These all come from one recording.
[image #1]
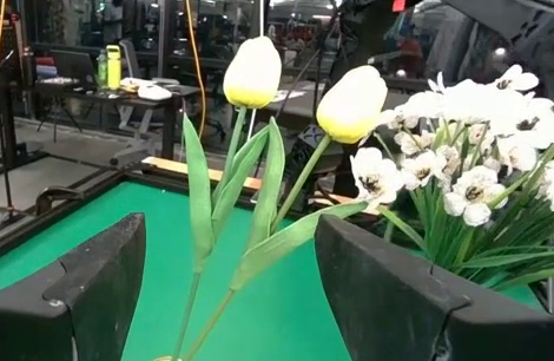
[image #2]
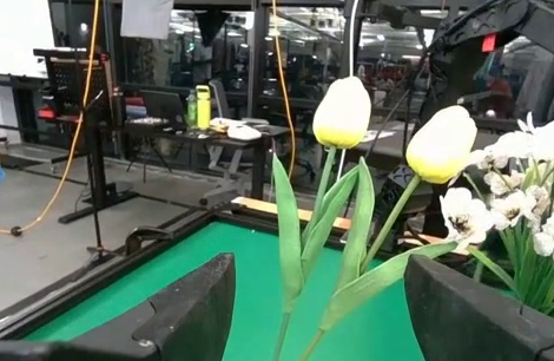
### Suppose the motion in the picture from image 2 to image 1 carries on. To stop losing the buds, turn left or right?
Left

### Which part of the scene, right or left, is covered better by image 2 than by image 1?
Left

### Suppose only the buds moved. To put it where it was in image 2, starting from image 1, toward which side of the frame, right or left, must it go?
Right

